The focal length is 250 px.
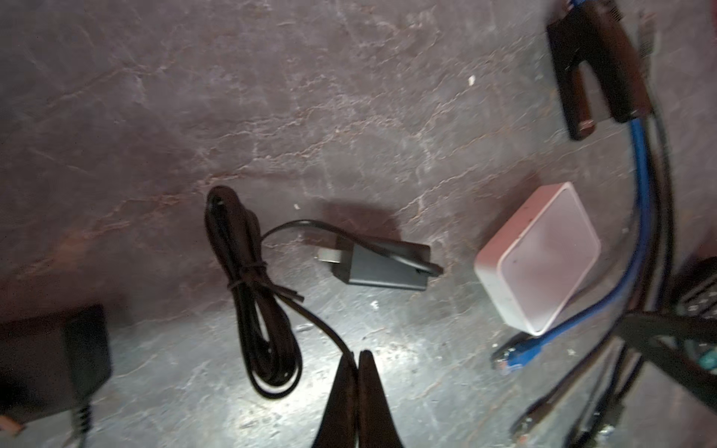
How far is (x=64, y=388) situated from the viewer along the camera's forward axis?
0.327 feet

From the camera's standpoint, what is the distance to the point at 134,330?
0.13 metres

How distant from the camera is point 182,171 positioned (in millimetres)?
137

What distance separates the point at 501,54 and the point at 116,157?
0.28m

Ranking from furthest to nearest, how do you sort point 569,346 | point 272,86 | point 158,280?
point 569,346 > point 272,86 > point 158,280

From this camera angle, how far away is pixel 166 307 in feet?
0.43

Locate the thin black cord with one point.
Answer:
(236, 240)

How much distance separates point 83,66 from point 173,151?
0.05 metres

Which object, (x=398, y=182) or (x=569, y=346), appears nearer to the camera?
(x=398, y=182)

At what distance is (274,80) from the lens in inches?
6.06

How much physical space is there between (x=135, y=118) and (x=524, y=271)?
0.26 metres

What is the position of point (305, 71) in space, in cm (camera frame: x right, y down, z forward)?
(-3.2, -8.9, 16.0)

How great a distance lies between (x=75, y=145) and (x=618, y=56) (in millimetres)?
364

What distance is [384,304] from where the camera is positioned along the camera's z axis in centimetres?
17.3

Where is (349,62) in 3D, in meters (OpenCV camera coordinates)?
(-0.004, -0.100, 0.170)

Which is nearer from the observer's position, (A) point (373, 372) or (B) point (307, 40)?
(A) point (373, 372)

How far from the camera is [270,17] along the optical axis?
6.07 inches

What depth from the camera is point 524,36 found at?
22.6cm
